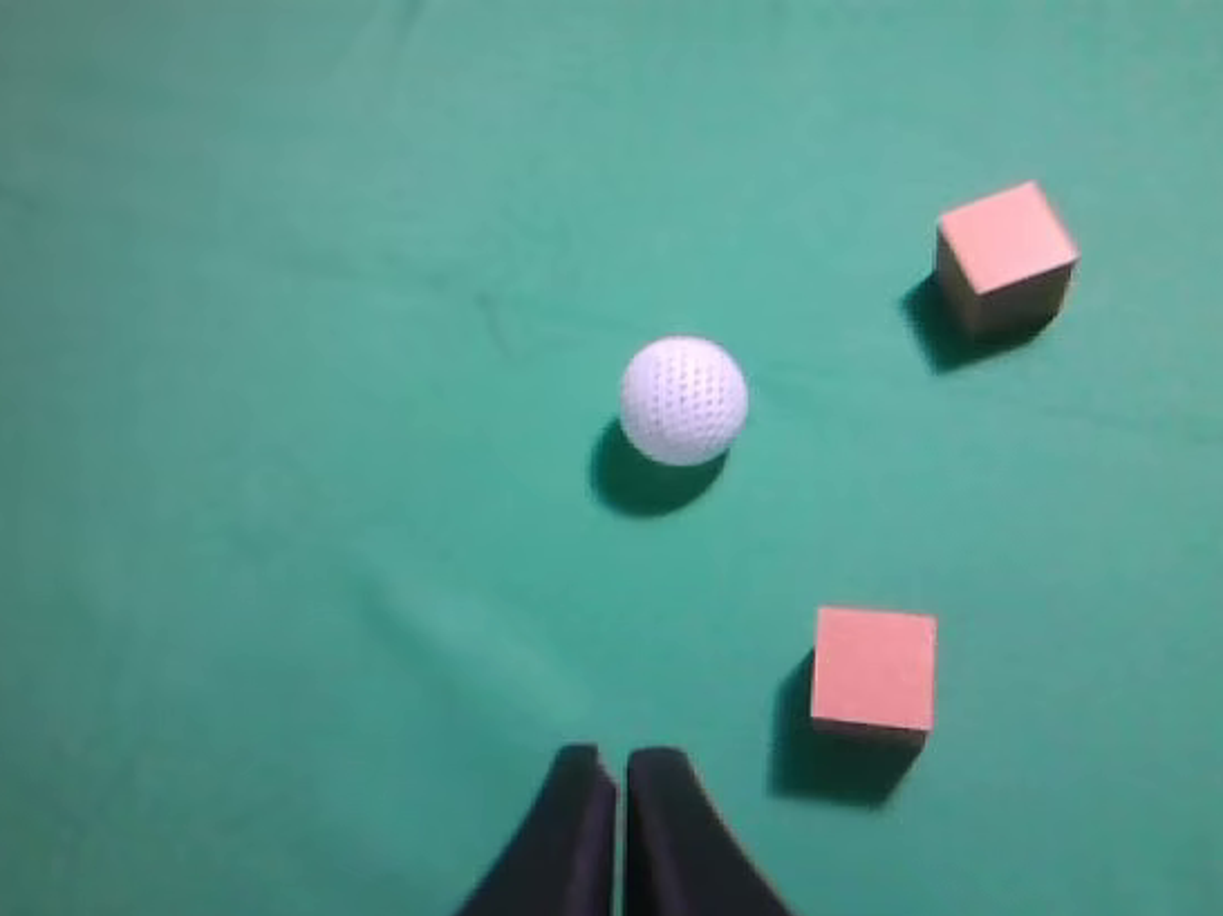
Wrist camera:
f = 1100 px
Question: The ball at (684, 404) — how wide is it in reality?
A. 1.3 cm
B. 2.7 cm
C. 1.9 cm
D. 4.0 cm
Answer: D.

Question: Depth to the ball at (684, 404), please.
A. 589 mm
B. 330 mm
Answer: B.

